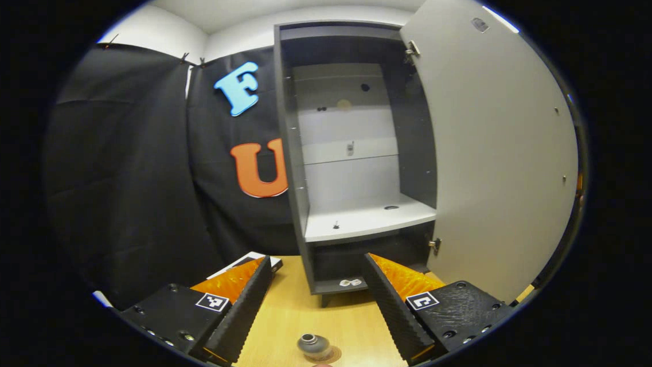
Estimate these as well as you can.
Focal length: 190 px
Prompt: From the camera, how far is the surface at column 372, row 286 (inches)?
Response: 4.6

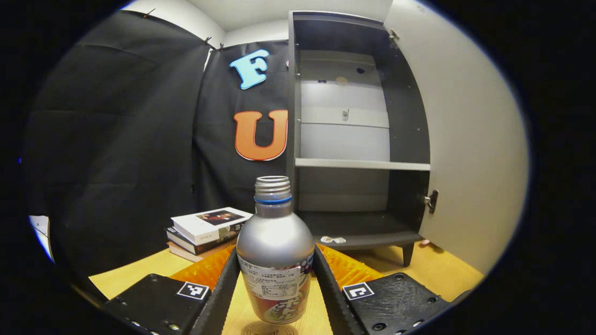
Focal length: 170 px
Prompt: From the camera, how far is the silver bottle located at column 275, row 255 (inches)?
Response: 3.6

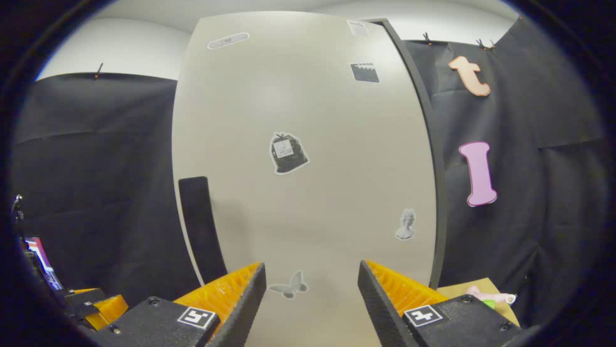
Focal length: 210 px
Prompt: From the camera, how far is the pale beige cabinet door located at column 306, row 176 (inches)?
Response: 10.5

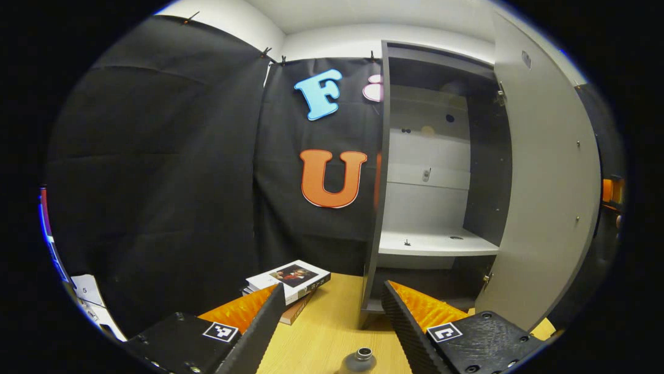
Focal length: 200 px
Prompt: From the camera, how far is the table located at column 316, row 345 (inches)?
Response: 13.7

